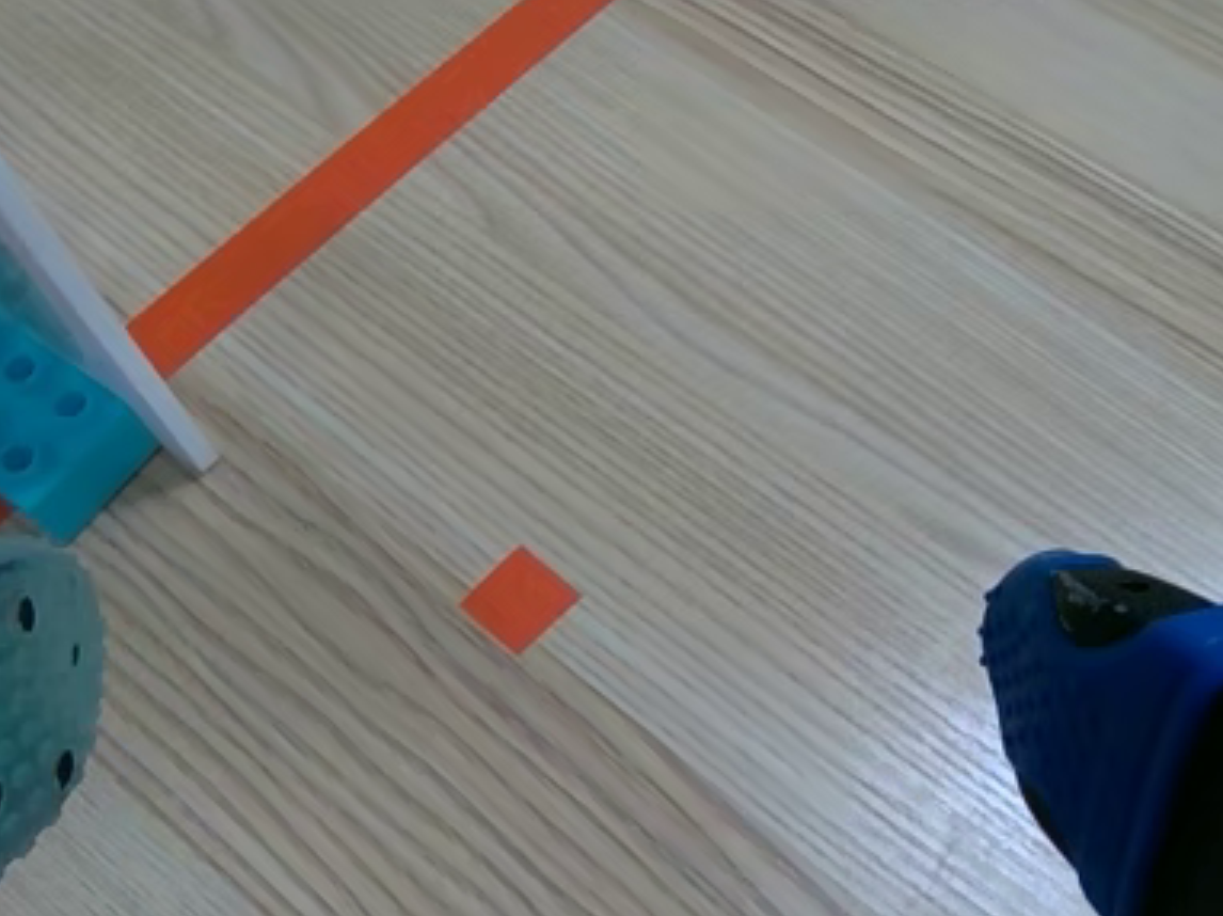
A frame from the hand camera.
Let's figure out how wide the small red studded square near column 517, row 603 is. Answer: Around 2.0 cm across.
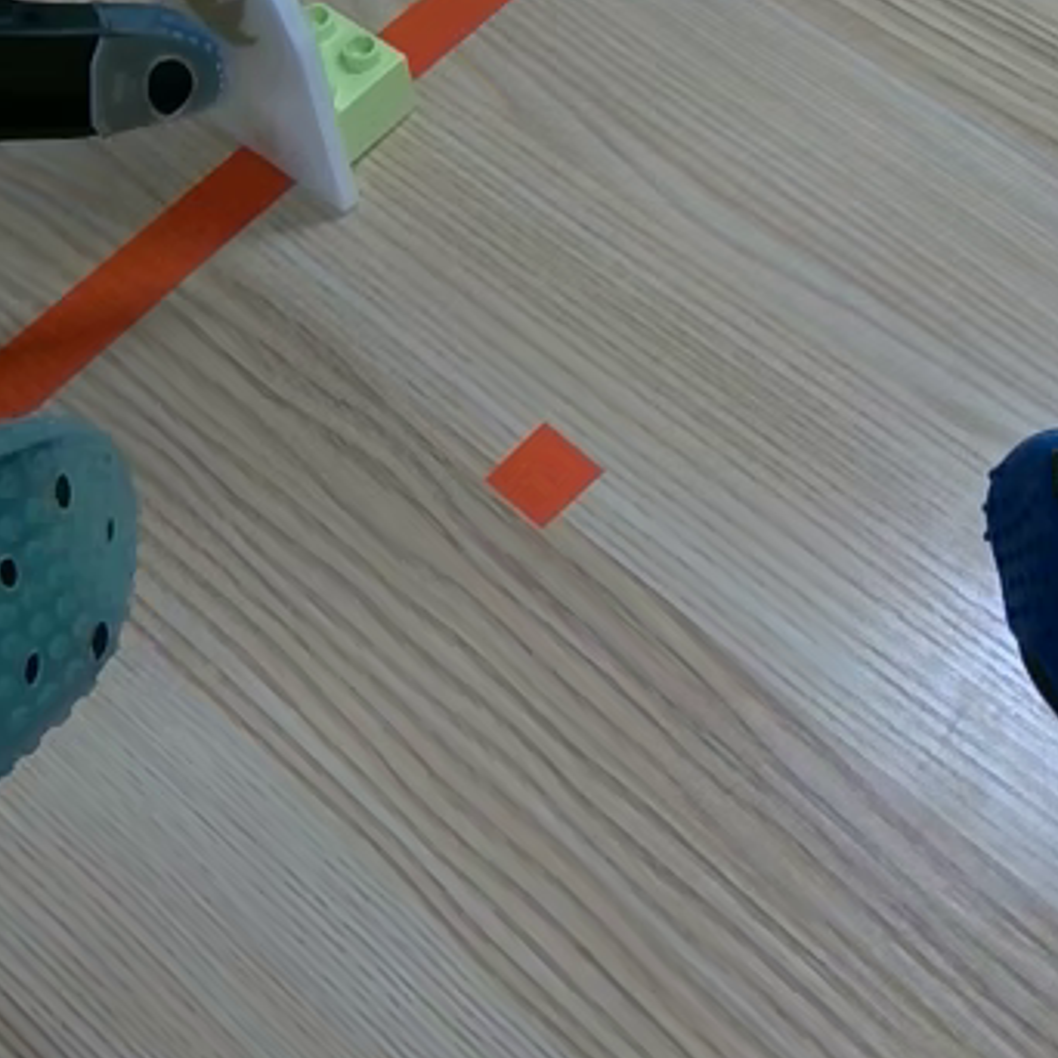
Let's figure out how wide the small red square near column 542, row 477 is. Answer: Around 1.9 cm across.
